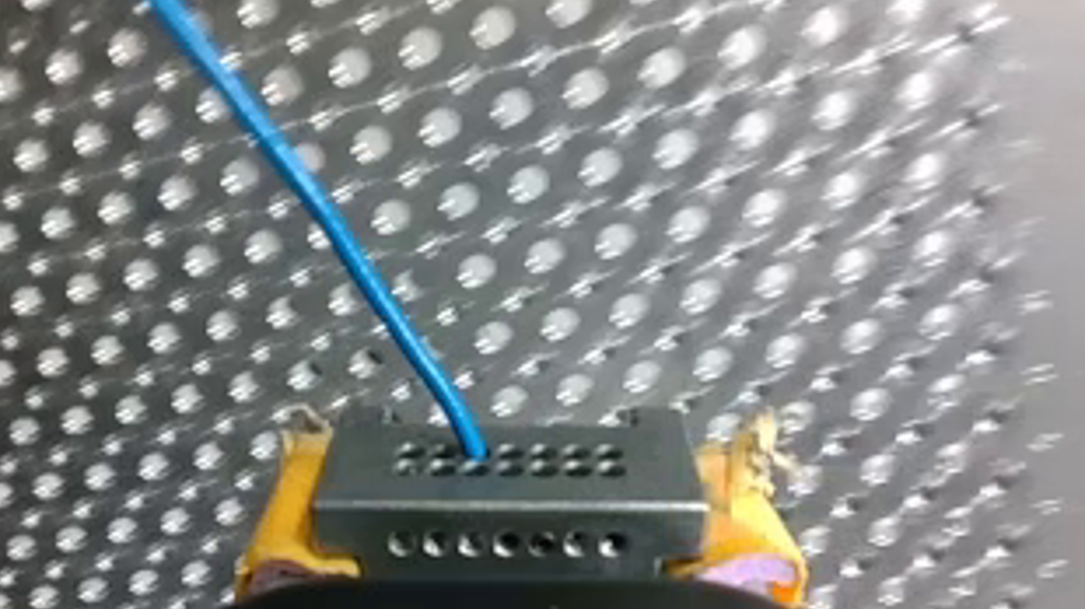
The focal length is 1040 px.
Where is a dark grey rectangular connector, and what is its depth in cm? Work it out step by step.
Location: (582, 505)
Endpoints: (320, 493), (701, 493)
Size in the image = 701 - 320 = 381 px
Real size ~ 4.3 cm
Distance = focal length * real size / size in the image = 1040 * 4.3 / 381 = 11.7 cm
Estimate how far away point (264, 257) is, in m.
0.304
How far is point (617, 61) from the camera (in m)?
0.267
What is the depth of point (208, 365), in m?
0.323
